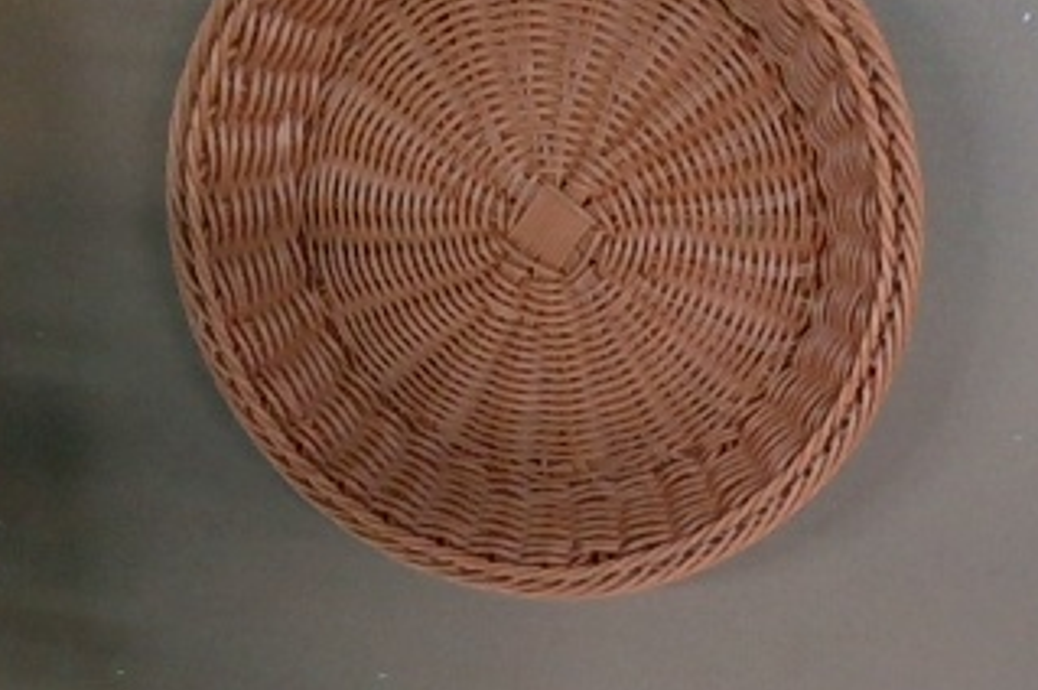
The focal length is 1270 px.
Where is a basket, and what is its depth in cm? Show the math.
Position in the image: (548, 183)
Edges: (170, 205), (919, 205)
Span in the image = 919 - 170 = 749 px
Real span ~ 28.9 cm
Depth = focal length * real span / span in the image = 1270 * 28.9 / 749 = 49.0 cm
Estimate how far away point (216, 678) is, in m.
0.62
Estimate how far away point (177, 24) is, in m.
0.52
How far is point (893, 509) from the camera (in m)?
0.56
